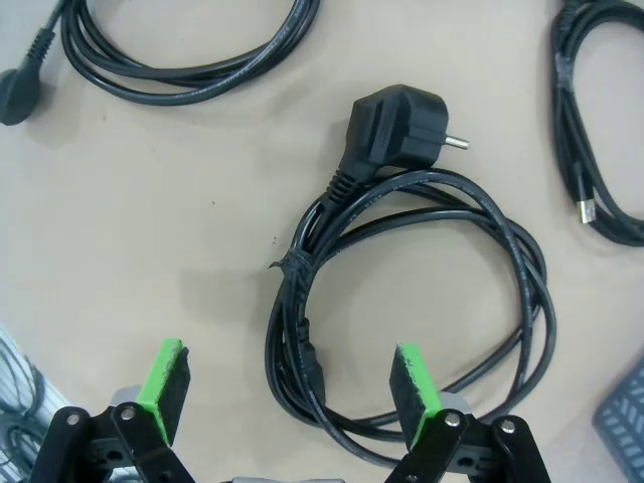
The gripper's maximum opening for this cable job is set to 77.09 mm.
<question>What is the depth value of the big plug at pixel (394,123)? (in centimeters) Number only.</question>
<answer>14.4</answer>
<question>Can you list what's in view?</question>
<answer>Coiled black cables, plugs, gripper fingers, a pale surface, part of a grey-blue slotted object</answer>
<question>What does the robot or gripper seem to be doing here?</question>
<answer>It seems to be getting ready to pick up a coiled black cable from a pale surface.</answer>
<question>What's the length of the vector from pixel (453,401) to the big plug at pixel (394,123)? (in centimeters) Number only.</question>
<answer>10.9</answer>
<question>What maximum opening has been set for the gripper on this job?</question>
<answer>The gripper's maximum opening is set to 77.09 mm.</answer>
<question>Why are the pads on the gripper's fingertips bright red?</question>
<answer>They're bright green and black, not red.</answer>
